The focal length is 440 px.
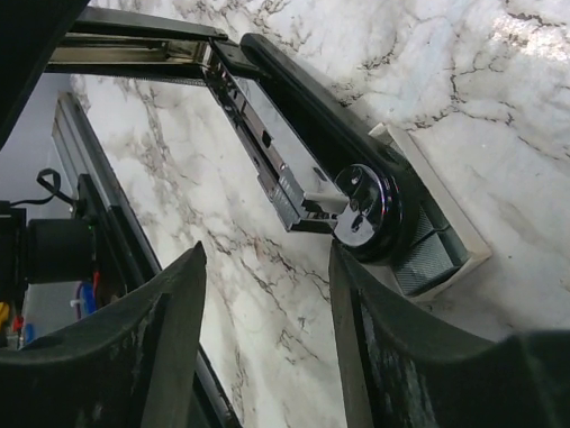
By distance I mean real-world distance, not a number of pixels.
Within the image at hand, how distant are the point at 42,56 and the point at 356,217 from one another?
11.9 cm

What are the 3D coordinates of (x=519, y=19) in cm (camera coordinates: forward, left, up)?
(13.0, -7.1, 5.9)

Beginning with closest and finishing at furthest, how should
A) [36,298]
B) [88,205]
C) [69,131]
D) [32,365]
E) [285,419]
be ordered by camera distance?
1. [32,365]
2. [285,419]
3. [88,205]
4. [69,131]
5. [36,298]

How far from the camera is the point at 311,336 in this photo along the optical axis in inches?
8.02

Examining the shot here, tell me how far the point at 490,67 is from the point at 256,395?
193 mm

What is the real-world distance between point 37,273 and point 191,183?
0.664 ft

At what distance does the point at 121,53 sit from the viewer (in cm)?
18.1

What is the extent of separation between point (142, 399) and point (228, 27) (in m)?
0.23

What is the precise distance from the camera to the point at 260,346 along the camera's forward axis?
0.775ft

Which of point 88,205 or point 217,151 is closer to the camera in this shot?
point 217,151

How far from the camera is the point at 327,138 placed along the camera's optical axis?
0.527 ft

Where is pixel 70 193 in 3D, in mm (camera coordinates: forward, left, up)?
(548, 268, 25)

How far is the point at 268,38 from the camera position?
0.756 feet

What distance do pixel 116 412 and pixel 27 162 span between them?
691mm

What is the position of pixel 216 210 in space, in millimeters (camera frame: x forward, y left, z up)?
(272, 42, 2)

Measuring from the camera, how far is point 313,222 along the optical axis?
15.8 cm

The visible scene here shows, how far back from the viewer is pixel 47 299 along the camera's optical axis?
0.66 meters

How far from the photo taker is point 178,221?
315mm

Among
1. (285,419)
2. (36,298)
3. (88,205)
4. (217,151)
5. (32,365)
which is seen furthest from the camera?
(36,298)

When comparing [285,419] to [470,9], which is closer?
[470,9]

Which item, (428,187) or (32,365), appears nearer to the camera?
(32,365)

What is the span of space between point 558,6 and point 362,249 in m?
0.09

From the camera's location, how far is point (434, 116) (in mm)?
153
